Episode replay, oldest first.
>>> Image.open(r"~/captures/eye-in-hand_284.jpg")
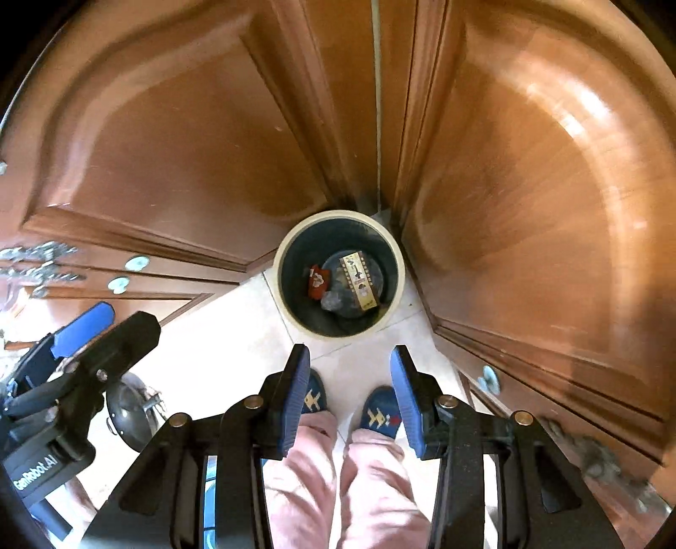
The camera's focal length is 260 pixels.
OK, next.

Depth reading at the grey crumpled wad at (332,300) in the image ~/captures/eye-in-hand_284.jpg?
60.5 cm
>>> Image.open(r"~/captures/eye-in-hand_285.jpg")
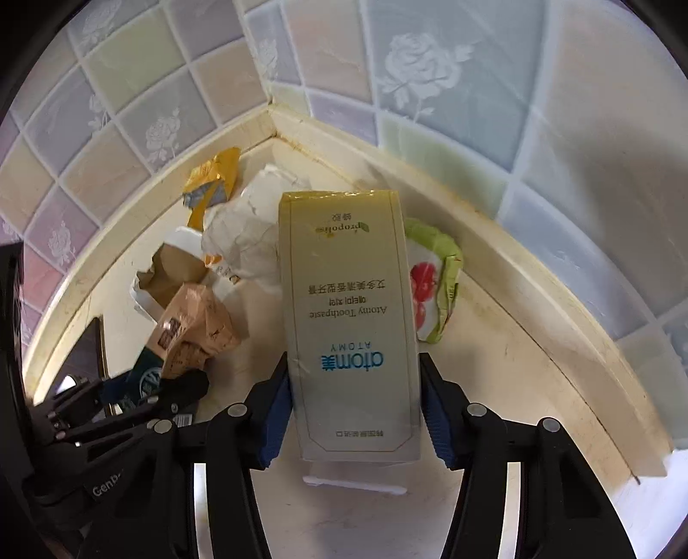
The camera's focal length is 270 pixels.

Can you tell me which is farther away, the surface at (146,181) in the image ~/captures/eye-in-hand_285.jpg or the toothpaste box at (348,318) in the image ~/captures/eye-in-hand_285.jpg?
The surface at (146,181) in the image ~/captures/eye-in-hand_285.jpg
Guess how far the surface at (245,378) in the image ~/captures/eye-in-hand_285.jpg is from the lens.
17.0 cm
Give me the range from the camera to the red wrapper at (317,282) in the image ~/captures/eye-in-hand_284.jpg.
60.1 cm
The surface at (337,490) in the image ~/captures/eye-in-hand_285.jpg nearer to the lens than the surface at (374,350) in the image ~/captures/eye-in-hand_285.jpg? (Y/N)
N
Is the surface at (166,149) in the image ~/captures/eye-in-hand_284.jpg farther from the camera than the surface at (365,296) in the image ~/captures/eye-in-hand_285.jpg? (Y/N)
Y
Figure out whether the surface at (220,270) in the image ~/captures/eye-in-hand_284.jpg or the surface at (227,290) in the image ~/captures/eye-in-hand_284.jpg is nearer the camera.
The surface at (220,270) in the image ~/captures/eye-in-hand_284.jpg
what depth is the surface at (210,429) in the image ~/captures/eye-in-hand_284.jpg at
6.8 cm
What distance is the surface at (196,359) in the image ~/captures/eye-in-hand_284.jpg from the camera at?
71.3 cm
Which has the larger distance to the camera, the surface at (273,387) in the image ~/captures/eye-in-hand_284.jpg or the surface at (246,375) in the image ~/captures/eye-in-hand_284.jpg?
The surface at (246,375) in the image ~/captures/eye-in-hand_284.jpg
